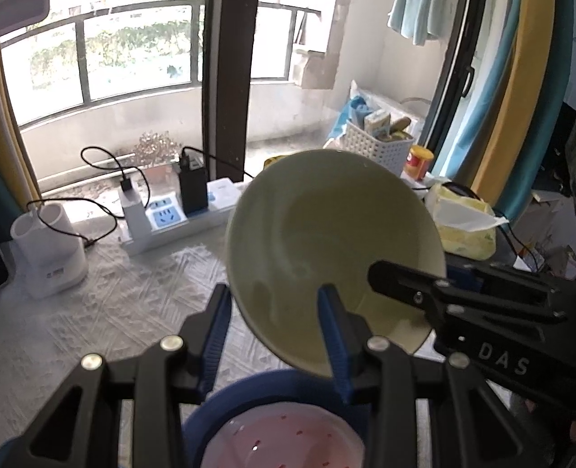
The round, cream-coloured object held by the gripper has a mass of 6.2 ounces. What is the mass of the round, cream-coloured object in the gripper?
6.2 ounces
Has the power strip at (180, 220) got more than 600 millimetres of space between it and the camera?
No
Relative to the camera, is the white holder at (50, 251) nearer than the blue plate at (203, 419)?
No
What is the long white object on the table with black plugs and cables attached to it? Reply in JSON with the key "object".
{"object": "power strip"}
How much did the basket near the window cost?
I can't tell the basket's price from the photo.
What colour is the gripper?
Black
